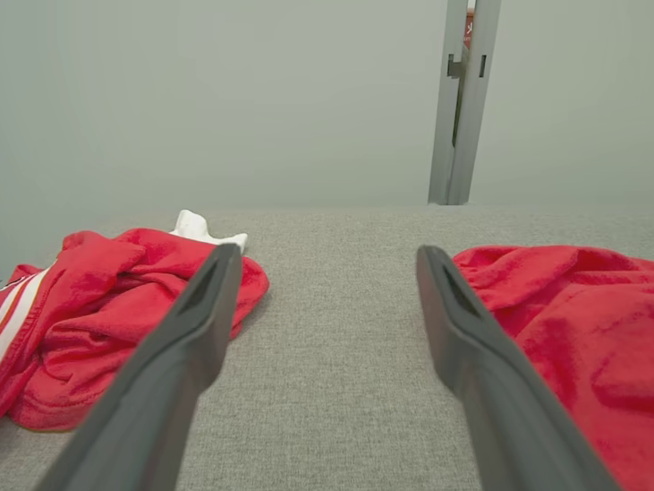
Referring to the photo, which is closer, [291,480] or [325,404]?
[291,480]

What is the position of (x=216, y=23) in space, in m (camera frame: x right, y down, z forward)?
(-0.173, -0.348, 0.667)

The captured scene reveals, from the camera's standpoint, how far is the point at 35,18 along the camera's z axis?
2.146 feet

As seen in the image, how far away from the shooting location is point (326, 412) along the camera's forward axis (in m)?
0.25

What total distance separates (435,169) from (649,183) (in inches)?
15.67

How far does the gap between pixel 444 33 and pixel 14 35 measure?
69.0 centimetres

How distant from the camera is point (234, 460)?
0.752ft

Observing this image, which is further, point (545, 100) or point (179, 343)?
point (545, 100)

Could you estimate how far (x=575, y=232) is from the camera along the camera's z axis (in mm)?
433

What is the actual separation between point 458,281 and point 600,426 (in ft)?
0.63

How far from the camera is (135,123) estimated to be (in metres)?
0.74

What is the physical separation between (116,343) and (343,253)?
0.20m

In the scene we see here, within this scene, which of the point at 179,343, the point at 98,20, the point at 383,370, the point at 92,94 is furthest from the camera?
the point at 92,94

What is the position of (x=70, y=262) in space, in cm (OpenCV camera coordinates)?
(-18.5, 1.3, 30.6)

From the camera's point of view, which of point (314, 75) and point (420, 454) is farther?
point (314, 75)

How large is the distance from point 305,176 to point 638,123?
0.58 m

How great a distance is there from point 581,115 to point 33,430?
851 millimetres

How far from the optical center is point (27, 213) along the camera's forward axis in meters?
0.82

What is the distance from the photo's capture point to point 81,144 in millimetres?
755

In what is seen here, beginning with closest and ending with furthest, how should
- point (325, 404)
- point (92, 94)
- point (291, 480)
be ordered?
point (291, 480) < point (325, 404) < point (92, 94)

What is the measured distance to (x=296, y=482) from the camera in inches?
8.62

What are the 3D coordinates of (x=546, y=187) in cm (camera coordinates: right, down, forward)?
(40.3, -10.7, 81.1)

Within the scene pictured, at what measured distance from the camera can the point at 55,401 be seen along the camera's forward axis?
236mm
